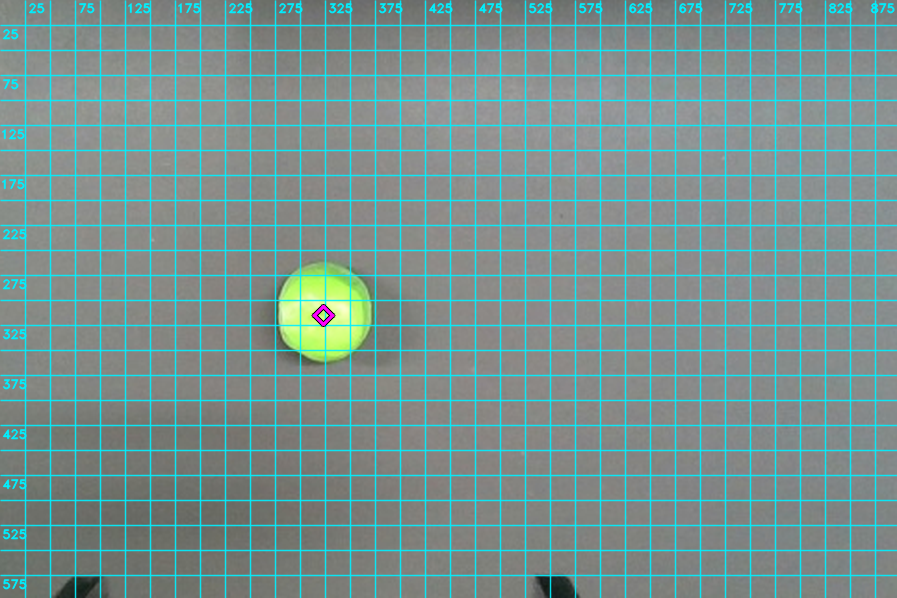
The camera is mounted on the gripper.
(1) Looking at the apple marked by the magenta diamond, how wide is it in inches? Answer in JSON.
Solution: {"result_in": 2.9}
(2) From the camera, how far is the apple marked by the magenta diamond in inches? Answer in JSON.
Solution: {"result_in": 21.4}
